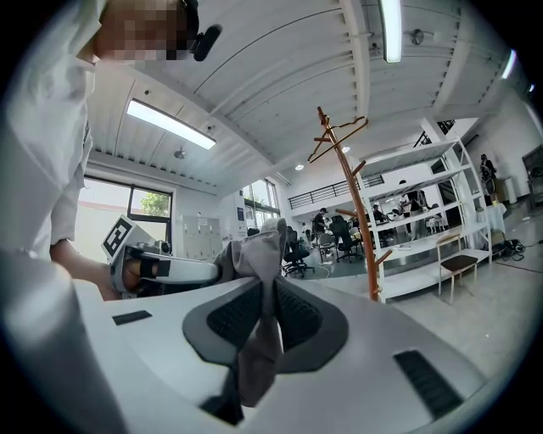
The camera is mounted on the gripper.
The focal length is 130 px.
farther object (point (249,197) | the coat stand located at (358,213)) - Point (249,197)
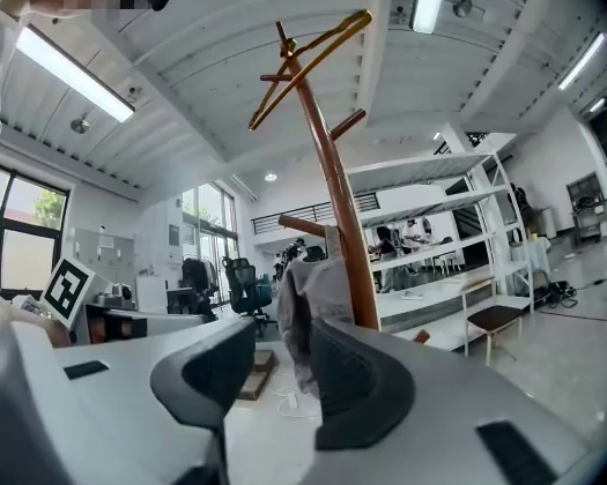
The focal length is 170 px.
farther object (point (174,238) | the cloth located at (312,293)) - Point (174,238)
